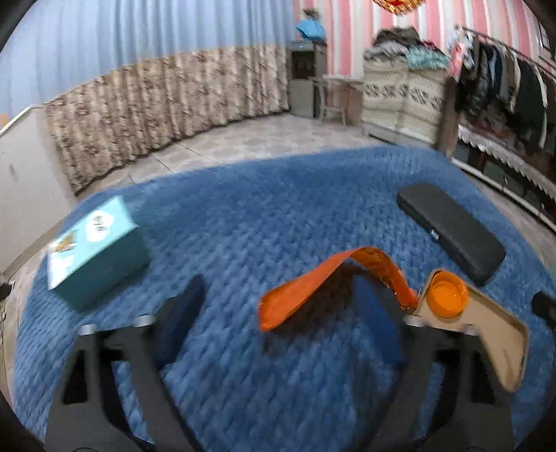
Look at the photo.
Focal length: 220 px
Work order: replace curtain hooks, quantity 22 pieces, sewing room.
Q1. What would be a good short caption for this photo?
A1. A robot gripper hovers over a few small objects on a blue cloth.

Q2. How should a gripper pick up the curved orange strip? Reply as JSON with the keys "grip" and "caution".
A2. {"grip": "Close the fingers gently across the raised middle of the strip", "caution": "Use light force, since the strip looks thin and may bend"}

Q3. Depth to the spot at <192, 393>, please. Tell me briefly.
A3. Looks like 10.2 centimetres.

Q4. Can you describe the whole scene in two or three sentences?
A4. Several small items, including a teal box, a curved orange strip and a black oblong object, lie on a blue textured cloth. Dark gripper parts show blurred at the bottom of the view. Behind the cloth are a tiled floor, curtains and a rack of hanging clothes.

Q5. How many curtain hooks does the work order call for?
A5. The work order calls for 22 pieces.

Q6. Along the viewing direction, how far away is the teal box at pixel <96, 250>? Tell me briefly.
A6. That's 13.7 centimetres.

